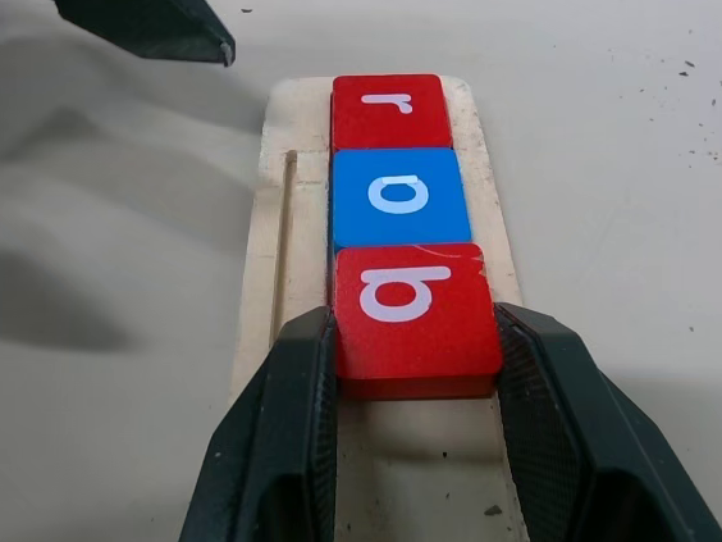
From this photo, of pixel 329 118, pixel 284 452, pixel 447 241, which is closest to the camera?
pixel 284 452

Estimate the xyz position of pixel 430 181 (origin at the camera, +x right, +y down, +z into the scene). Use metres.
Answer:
(0.017, -0.022, 0.123)

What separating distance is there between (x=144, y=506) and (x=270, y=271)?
0.054 meters

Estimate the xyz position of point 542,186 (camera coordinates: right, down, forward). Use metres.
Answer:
(0.048, -0.023, 0.134)

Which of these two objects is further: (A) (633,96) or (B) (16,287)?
(A) (633,96)

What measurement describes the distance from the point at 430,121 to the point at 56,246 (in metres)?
0.101

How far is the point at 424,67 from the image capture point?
163 millimetres

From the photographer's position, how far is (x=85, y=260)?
0.123 m

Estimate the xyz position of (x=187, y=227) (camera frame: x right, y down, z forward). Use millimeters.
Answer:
(-44, -11, 128)

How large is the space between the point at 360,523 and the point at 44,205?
4.44 inches

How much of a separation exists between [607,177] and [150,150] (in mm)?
128

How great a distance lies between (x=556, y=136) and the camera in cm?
14.5

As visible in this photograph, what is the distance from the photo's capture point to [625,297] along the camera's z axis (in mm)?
115

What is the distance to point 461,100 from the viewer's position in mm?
152

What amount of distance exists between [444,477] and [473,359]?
0.078 feet

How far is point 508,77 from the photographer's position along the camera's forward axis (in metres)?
0.160

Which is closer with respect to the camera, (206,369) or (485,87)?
(206,369)

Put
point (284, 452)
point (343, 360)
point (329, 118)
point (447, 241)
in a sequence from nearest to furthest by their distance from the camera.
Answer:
point (284, 452) < point (343, 360) < point (447, 241) < point (329, 118)

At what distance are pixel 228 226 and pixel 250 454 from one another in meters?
0.077

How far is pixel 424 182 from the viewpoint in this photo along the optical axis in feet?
0.402

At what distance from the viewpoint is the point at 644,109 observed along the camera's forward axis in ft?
0.499

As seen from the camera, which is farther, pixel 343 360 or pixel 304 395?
pixel 343 360

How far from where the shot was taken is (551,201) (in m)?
0.131
